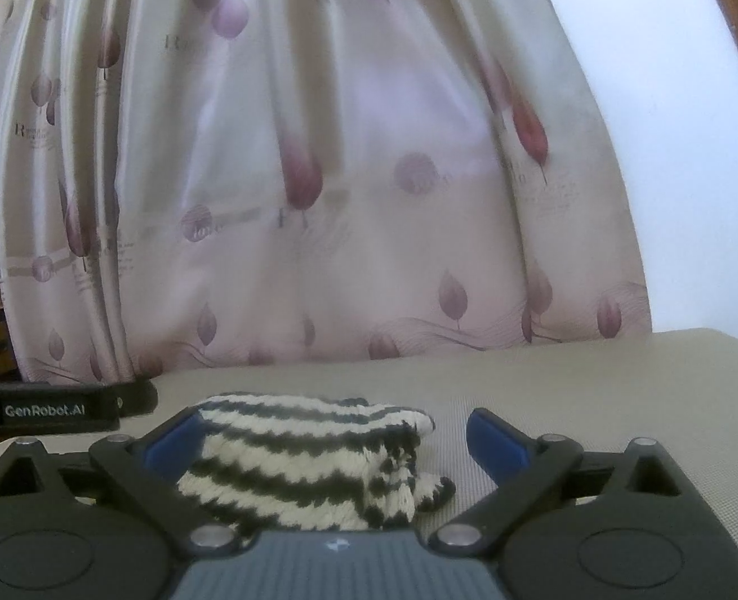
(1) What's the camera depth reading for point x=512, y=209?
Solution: 68.8 centimeters
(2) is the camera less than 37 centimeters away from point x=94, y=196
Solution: no
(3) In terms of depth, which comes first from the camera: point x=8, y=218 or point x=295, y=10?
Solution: point x=295, y=10
